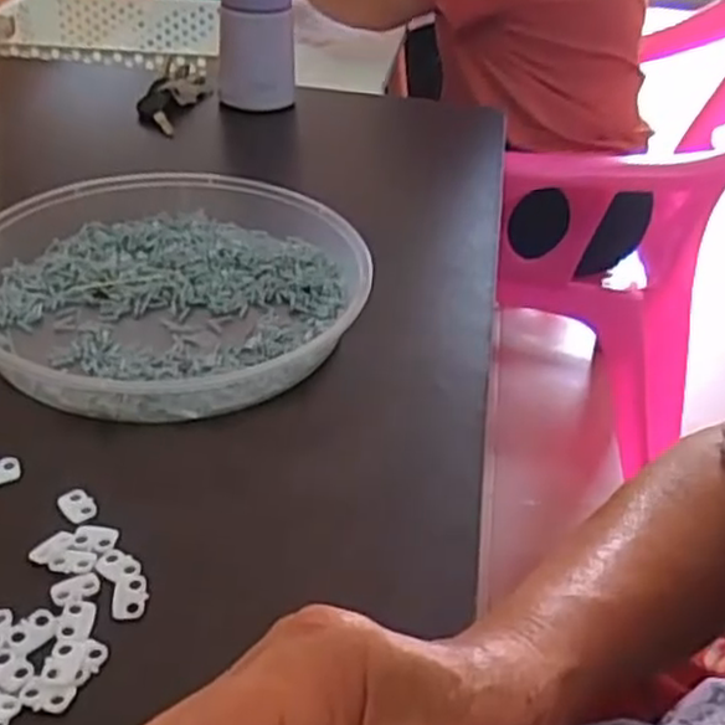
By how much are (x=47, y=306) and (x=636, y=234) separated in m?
0.946

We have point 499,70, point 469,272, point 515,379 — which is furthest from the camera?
point 515,379

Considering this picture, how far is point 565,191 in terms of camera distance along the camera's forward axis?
1.089 m

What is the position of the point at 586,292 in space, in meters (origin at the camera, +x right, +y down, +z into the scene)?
(0.328, -0.103, 1.274)

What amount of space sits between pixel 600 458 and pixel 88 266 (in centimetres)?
126.5

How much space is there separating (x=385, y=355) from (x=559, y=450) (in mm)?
1207

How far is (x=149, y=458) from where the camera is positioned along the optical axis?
1.391ft

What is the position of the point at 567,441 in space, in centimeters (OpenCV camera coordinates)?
(39.0, 14.9, 166.4)

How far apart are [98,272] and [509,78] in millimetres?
814

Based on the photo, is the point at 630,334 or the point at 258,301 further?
the point at 630,334

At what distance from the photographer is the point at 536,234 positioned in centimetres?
115.5

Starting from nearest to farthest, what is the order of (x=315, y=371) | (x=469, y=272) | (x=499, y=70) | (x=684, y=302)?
(x=315, y=371) → (x=469, y=272) → (x=499, y=70) → (x=684, y=302)

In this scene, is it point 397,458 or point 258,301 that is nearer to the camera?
point 397,458

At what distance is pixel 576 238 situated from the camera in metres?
1.174

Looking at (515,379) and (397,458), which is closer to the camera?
(397,458)

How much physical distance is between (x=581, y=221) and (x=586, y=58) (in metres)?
0.238

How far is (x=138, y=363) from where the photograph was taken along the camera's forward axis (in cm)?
47.2

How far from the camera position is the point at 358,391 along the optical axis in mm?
476

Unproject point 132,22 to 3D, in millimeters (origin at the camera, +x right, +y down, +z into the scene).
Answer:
(-300, -442, 1113)

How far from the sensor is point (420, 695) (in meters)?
0.226

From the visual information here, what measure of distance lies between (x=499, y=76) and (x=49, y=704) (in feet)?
3.479

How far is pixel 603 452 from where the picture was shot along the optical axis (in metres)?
1.635

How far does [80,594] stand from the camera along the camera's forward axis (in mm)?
357
